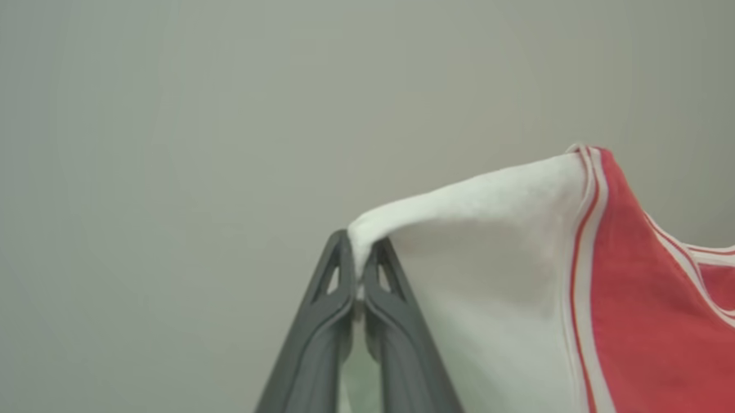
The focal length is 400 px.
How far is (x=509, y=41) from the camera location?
355 millimetres

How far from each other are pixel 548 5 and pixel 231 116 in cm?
29.5

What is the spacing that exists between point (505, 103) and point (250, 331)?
0.299 m

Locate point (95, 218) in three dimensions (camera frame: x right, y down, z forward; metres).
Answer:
(-0.226, 0.010, 0.313)

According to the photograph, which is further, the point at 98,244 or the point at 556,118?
the point at 556,118

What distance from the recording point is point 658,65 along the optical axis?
38.5 cm

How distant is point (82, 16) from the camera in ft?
1.078

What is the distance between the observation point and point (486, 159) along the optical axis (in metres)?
0.344

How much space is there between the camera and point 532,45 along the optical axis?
1.167ft

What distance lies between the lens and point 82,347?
12.67 inches

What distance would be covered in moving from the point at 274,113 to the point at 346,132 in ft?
0.205

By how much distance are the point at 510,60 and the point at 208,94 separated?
26.0 cm

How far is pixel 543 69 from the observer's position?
0.354 meters

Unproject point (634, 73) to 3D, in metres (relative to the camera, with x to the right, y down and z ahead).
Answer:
(0.242, -0.121, 0.375)

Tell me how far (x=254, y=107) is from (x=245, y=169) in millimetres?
53

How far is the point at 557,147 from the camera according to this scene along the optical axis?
348mm

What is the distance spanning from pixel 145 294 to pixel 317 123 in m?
0.207

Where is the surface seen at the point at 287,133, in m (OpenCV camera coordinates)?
(-0.068, -0.062, 0.334)

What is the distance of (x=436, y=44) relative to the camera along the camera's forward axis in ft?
1.148
